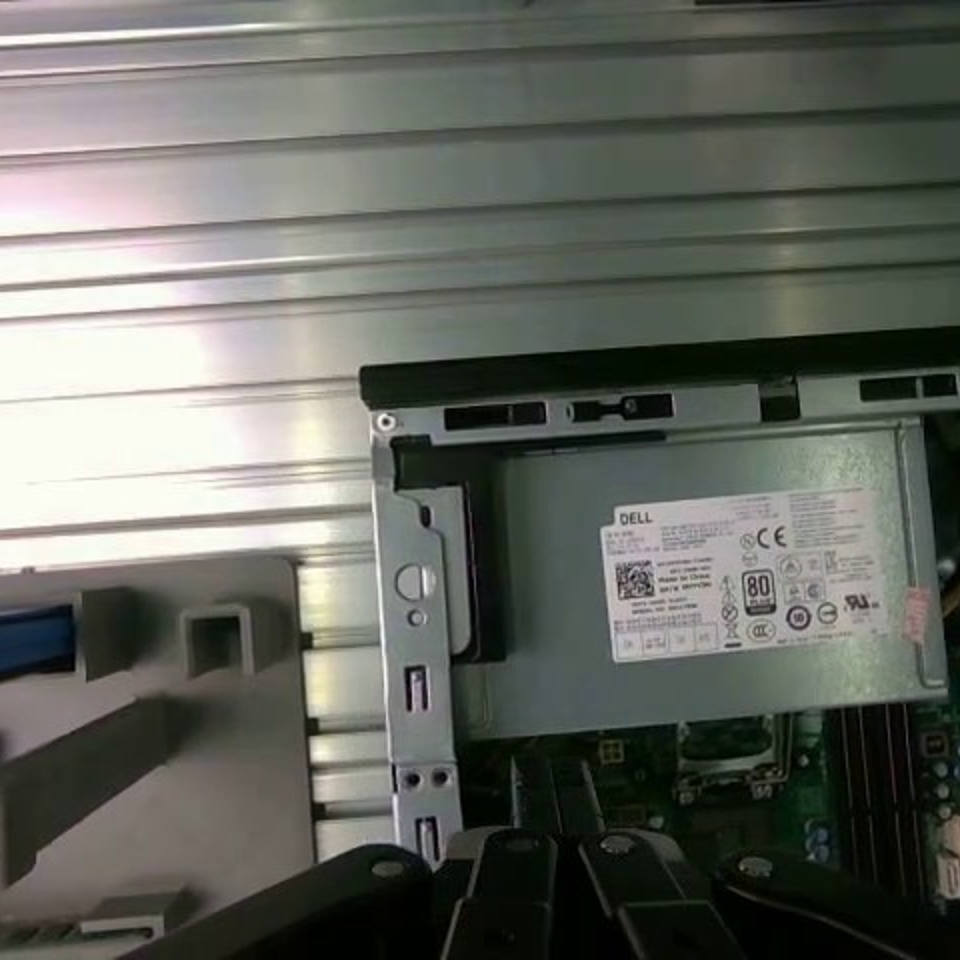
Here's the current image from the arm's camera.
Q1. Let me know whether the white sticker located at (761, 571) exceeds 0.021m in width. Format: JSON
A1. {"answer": true}

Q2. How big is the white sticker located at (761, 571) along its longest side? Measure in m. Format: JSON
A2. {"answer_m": 0.077}

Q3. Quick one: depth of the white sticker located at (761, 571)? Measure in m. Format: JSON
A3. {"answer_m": 0.218}

